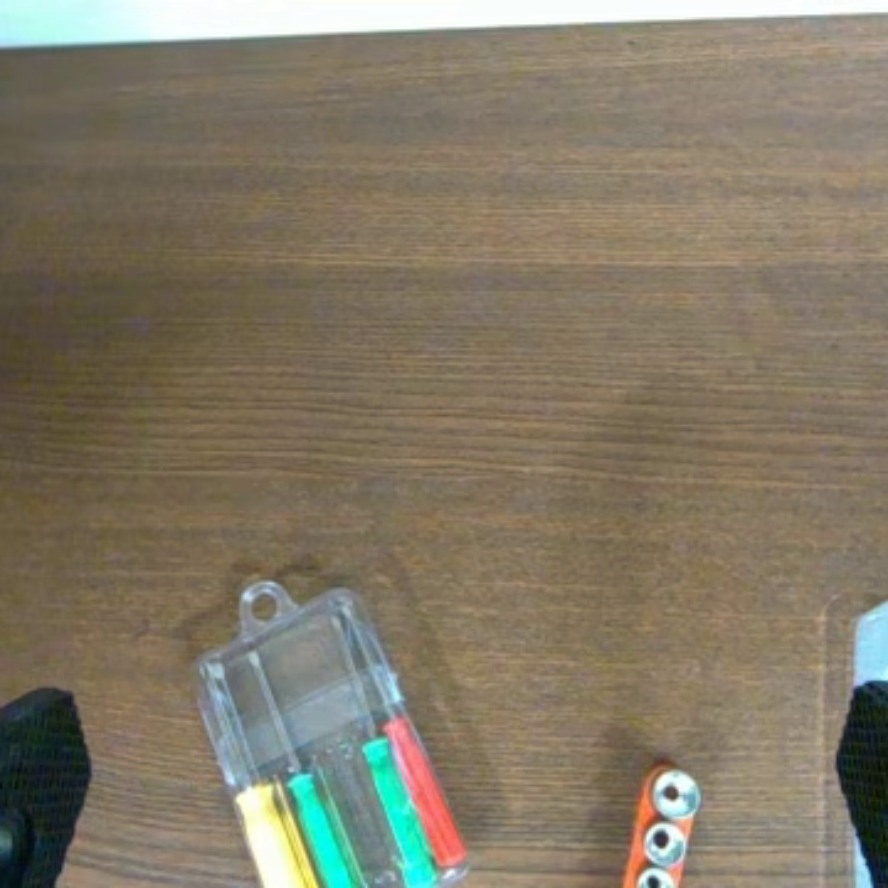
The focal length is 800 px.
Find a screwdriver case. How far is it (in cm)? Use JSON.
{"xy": [344, 812], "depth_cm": 29.7}
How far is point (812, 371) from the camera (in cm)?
34.5
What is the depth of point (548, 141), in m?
0.40
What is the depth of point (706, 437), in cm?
33.9
